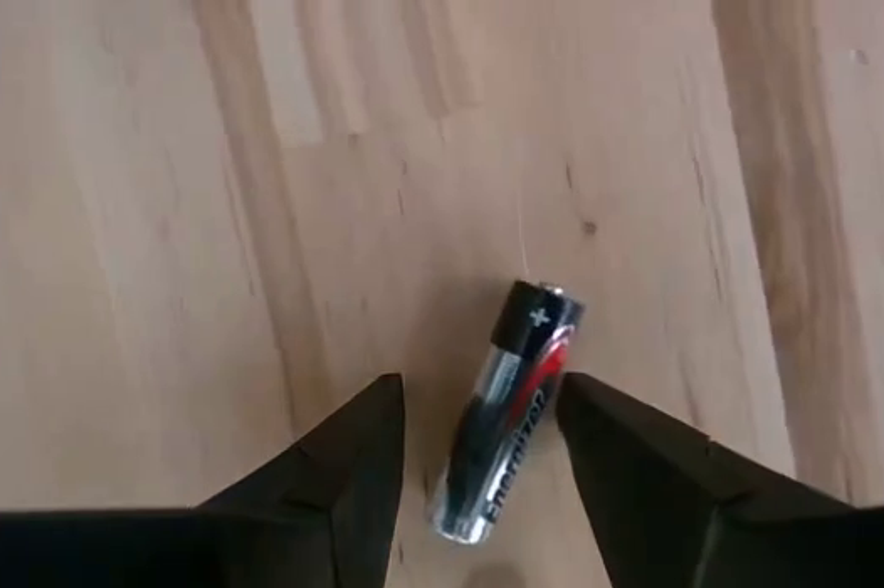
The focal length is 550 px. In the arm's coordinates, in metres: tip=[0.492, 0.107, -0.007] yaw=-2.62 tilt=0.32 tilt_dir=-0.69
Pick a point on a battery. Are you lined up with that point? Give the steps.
Battery: at (535, 330)
Where the gripper would land: (496, 395)
Offset right in the image ≈ 0.006 m
Offset up in the image ≈ 0.015 m
Image right, in the arm's axes = (cos(yaw), sin(yaw)) = (cos(-2.62), sin(-2.62)) = (-0.867, -0.498)
Image up, in the arm's axes = (-sin(yaw), cos(yaw)) = (0.498, -0.867)
Move = offset right · image right + offset up · image up = 0.006 · (-0.867, -0.498) + 0.015 · (0.498, -0.867) = (0.002, -0.016) m
New position = tip + move = (0.492, 0.107) + (0.002, -0.016) = (0.494, 0.091) m
Length of the move = √(0.002² + (-0.016)²) = 0.016 m
Lined up (within 0.02 m)? 0.016 < 0.02, so yes
